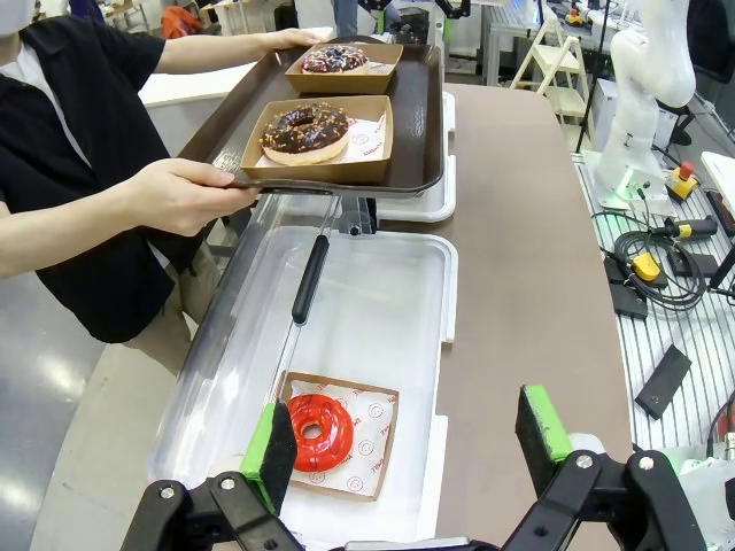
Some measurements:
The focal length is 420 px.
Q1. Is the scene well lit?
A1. Yes, the scene is brightly lit.

Q2. Pixel [500, 398]: more than 30 centimetres from the lens or not? Return a boolean.
A2. True

Q3. Would the red donut @ [319, 426] be more than 70 centimetres from the camera in this shot? Return a boolean.
A3. False

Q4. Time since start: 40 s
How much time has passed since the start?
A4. 40 seconds have passed since the start.

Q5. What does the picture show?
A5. A person holds a dark tray with two boxed donuts beside a clear-covered case containing a red donut, with gripper fingers in the foreground and a white robot arm in the background.

